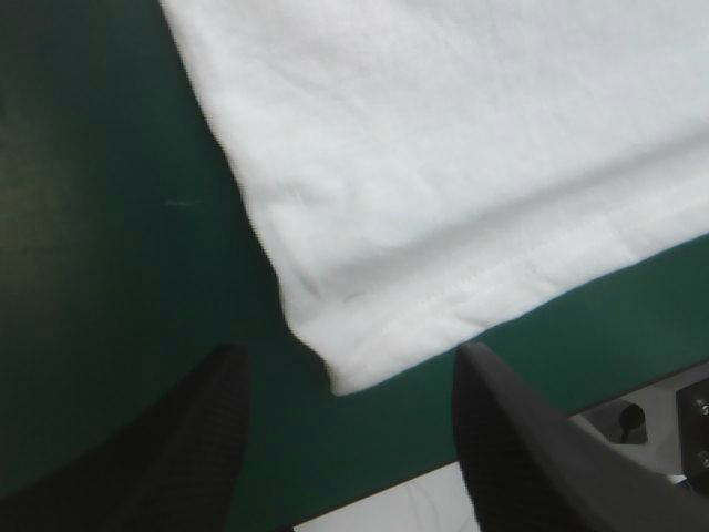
By how much should the gripper move forward to bring its tips level with the cloth at 447,163?
Answer: 6.3 centimeters
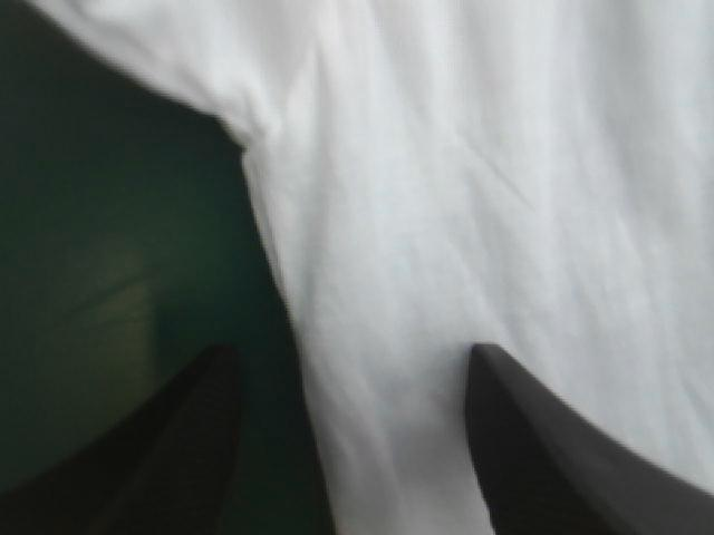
By how much should the gripper move forward to bring its tips level with the T-shirt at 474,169?
Answer: 0.6 centimeters
